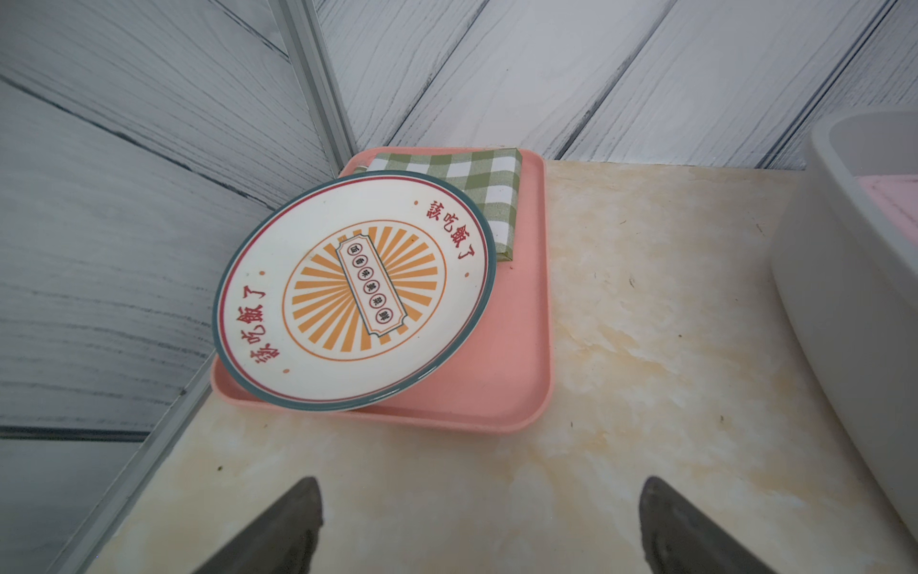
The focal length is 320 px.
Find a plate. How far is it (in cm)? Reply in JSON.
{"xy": [358, 280], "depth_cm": 24.6}
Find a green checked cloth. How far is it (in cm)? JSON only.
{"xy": [482, 174], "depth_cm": 32.4}
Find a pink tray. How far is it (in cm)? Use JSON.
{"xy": [489, 389], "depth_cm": 20.0}
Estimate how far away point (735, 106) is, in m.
0.325
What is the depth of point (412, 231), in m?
0.266
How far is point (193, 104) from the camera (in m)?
0.261
